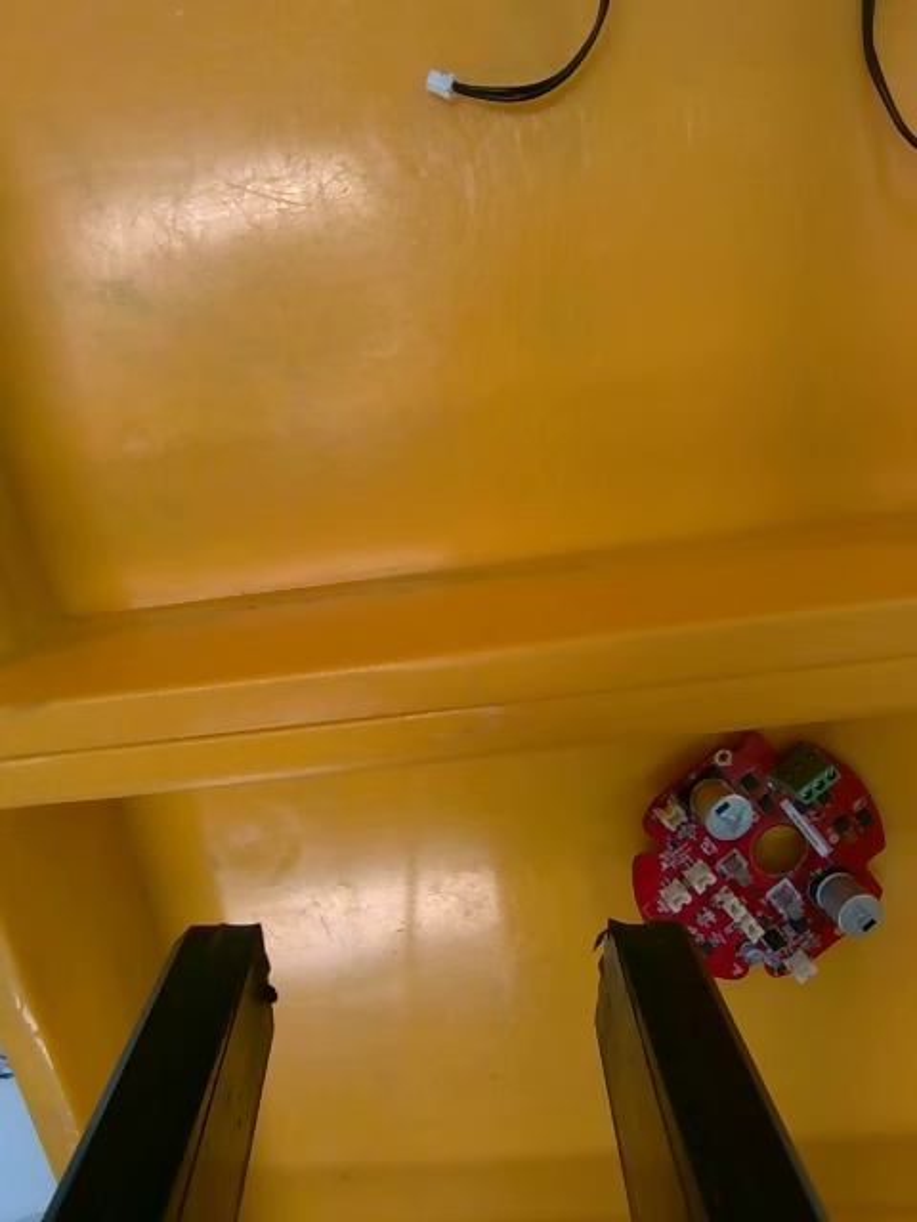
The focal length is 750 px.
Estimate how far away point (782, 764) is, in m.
0.259
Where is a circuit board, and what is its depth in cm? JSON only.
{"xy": [730, 898], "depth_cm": 26.4}
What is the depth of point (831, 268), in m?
0.217
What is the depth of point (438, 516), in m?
0.244
